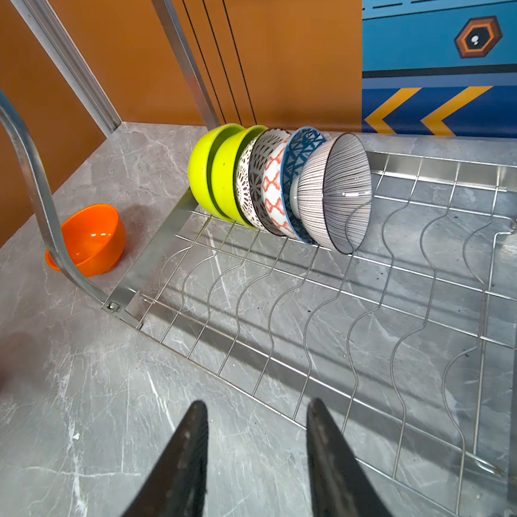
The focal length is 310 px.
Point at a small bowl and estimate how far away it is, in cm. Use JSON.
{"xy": [334, 186], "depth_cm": 35.9}
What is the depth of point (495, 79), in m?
0.393
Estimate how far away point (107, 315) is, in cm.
41.2
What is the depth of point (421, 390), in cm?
27.0
